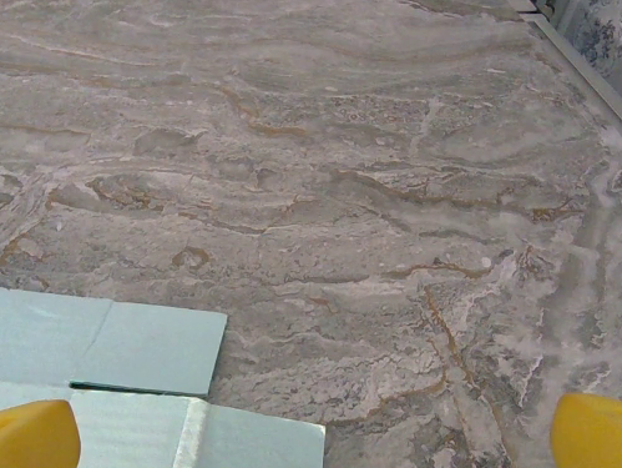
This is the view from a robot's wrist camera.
Query: Camera-to-pale-blue paper box seen at <60, 350> range in centimeters?
Result: 17.3 cm
Query: The spot at pixel <578, 413>: less than 5 cm from camera? Answer yes or no.
Result: no
Query: Are the camera and the grey marbled counter seen at <409, 187> more than 15 cm apart? Answer yes or no.
Result: yes
Query: Need depth of the spot at pixel <377, 236> from the camera. Report lengths in centimeters.
Result: 21.3 cm
Query: Measured from the camera, is the spot at pixel <132, 127> farther than the spot at pixel <600, 463>? Answer yes or no.
Result: yes
Query: please estimate depth for the spot at pixel <607, 157>
Report lengths in centimeters.
Result: 25.6 cm
Query: How distant is the pale-blue paper box seen at <60, 350> from the grey marbled counter seen at <409, 187> in centimeters?
Result: 16.3 cm
Query: how far apart the spot at pixel <607, 157> and the spot at pixel <377, 236>
Report lengths in centimeters.
Result: 14.1 cm
